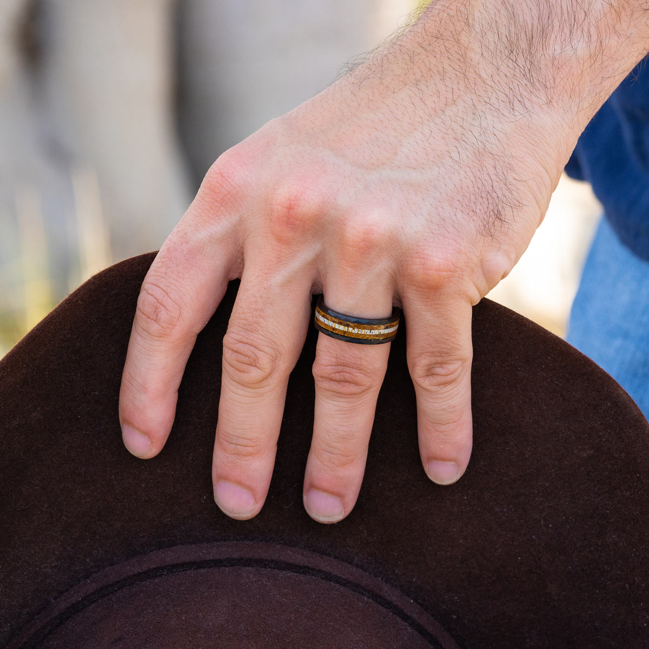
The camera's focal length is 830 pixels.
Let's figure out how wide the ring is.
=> 0.7 centimetres
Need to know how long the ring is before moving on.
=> 2.3 centimetres
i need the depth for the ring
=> 22.7 centimetres
